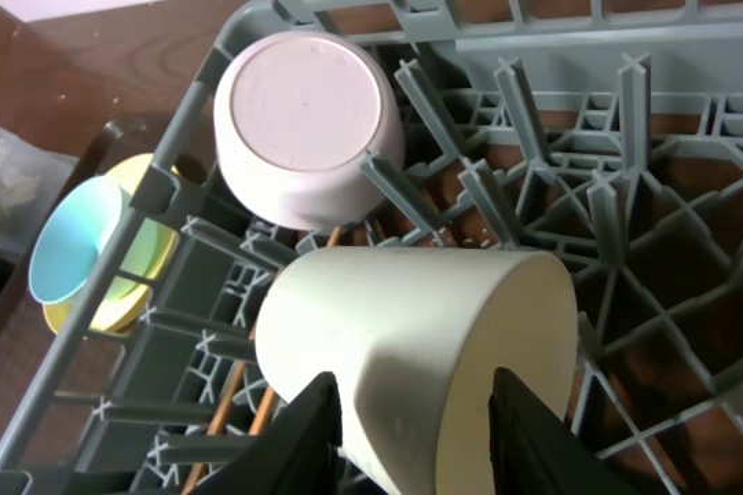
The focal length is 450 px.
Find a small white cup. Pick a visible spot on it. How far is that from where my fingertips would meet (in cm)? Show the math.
Where the fingertips would meet: at (405, 409), depth ≈ 9.5 cm
Small white cup: at (304, 98), depth ≈ 24.1 cm
Forward = object depth − fingertip depth = 24.1 − 9.5 = 14.6 cm
Right of the fingertips ≈ -5.5 cm
Down from the fingertips ≈ -11.5 cm
Distance = √(forward² + right² + down²) = √(14.6² + (-5.5)² + (-11.5)²) = 19.4 cm
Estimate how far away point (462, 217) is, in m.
0.277
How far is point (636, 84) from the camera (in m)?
0.178
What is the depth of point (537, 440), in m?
0.064
